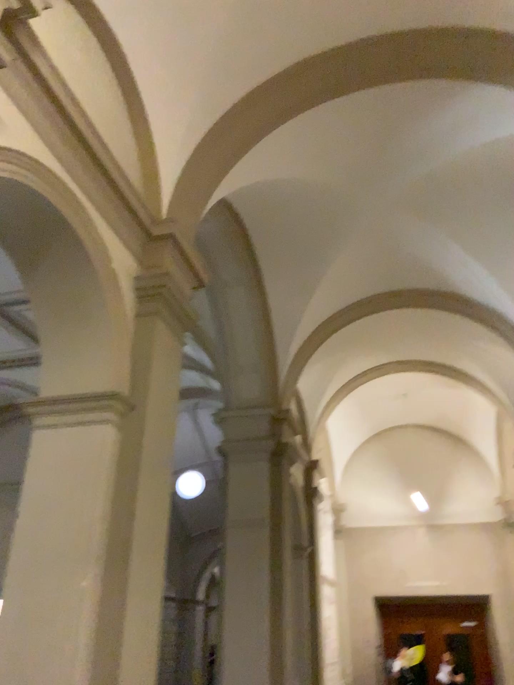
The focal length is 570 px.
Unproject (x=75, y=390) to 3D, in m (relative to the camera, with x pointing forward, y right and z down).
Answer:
(4.02, -1.28, 0.35)

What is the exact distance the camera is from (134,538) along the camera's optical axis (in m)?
3.75

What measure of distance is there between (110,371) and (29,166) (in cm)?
145

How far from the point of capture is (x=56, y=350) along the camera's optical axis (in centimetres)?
409

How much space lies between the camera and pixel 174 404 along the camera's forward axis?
447 centimetres

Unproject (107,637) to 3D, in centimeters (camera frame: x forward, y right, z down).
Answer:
(339, -89, 175)

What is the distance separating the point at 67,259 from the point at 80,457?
1322 mm

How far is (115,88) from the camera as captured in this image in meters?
4.55

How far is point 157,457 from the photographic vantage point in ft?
13.4

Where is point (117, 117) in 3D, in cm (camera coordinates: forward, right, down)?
(455, -111, -177)

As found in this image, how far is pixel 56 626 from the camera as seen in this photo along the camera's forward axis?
329 centimetres

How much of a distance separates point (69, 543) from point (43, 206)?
2.05 meters

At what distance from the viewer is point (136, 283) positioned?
169 inches

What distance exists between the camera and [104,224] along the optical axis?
403 cm

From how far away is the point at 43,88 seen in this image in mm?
3334
